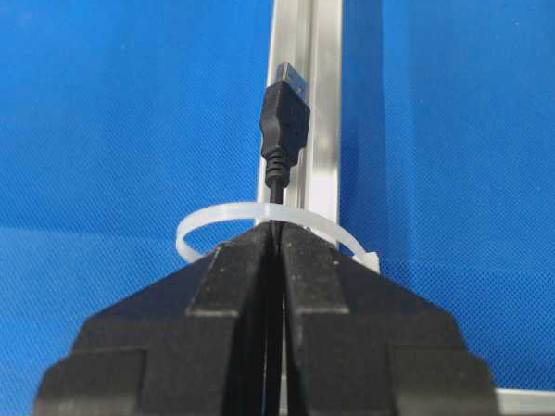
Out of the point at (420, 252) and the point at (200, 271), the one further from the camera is the point at (420, 252).
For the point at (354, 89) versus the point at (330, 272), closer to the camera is the point at (330, 272).
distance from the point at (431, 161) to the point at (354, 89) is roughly 5 cm
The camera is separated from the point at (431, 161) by 26 cm.
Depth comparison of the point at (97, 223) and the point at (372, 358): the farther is the point at (97, 223).
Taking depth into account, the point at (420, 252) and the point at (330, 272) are 14 cm apart.
